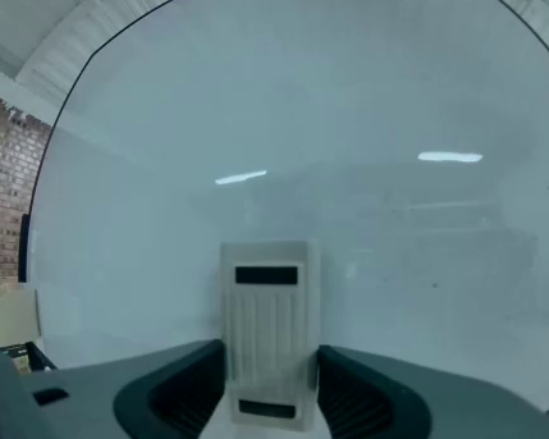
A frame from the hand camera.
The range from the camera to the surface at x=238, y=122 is 16.4 centimetres.
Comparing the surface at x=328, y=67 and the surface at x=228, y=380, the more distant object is the surface at x=328, y=67.
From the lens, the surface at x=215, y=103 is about 17.6 centimetres away.
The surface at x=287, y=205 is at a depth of 13.9 centimetres.
